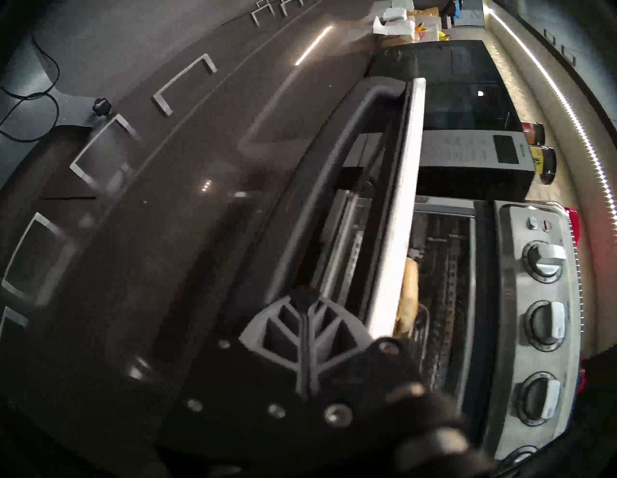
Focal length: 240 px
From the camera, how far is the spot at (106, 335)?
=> roughly 126mm
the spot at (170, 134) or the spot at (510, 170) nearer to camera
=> the spot at (170, 134)
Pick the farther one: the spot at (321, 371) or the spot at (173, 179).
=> the spot at (173, 179)
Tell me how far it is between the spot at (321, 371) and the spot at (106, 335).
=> roughly 146mm
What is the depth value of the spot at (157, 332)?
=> roughly 158mm
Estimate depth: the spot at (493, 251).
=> roughly 241mm
